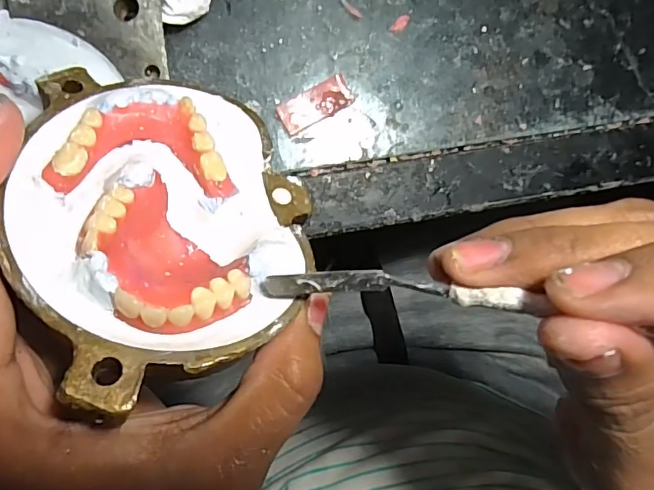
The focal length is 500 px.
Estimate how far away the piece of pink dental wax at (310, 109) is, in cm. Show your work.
Edge pixels: (282, 124), (348, 87)
Real size ≈ 3.9 cm
Size in pixels = √((348 - 282)² + (124 - 87)²) = 76 px
Depth = focal length × real size / size in pixels = 500 × 3.9 / 76 = 25.7 cm
